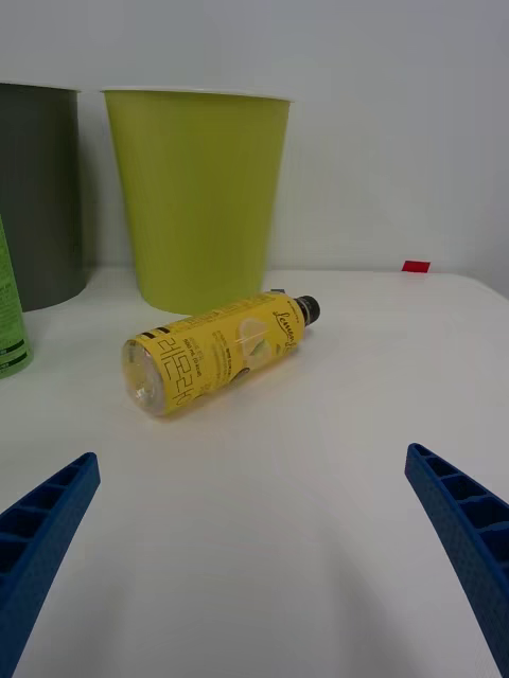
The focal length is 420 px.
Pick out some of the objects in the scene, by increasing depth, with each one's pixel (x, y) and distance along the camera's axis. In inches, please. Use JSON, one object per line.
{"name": "yellow lemonade bottle", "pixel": [167, 368], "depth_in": 11.5}
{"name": "yellow-green bin", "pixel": [198, 171], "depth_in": 15.7}
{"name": "dark gray bin", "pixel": [40, 214], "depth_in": 17.2}

